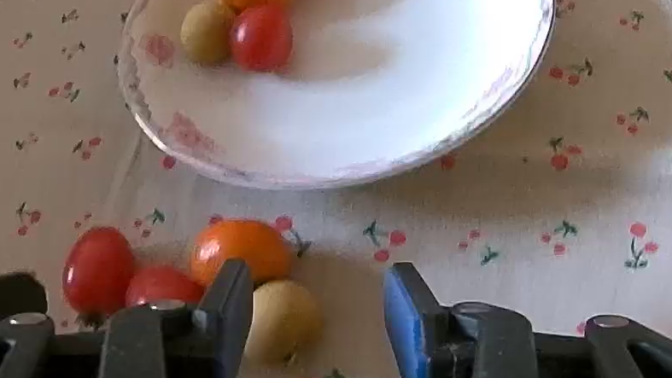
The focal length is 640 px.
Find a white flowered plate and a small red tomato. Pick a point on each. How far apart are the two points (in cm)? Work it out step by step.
White flowered plate: at (430, 31), depth: about 27.7 cm
Small red tomato: at (260, 38), depth: about 26.7 cm
Gap across the image: about 7.5 cm
Depth gap = 27.7 - 26.7 = 1.0 cm
Distance = sqrt(gap across the image^2 + depth gap^2) = sqrt(7.5^2 + 1.0^2) = 7.6 cm
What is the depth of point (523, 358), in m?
0.078
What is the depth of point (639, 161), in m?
0.225
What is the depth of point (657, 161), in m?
0.223
